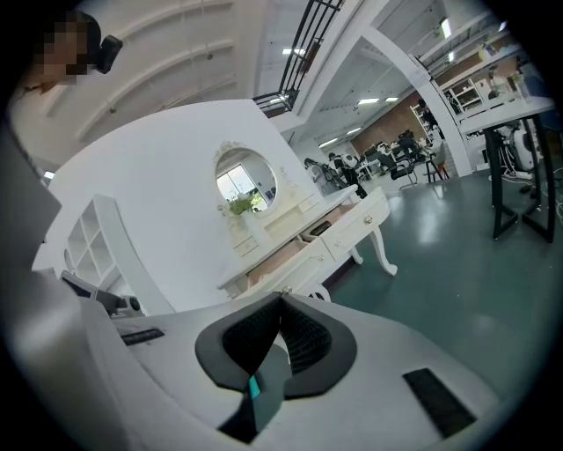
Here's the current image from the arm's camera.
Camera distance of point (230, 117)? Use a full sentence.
From where the picture was taken, point (230, 117) is about 96.2 cm away.

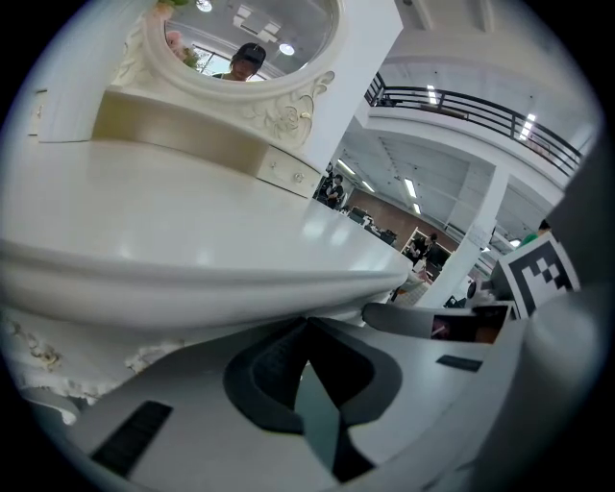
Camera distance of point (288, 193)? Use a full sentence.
From where the picture was taken, point (288, 193) is about 30.9 cm away.

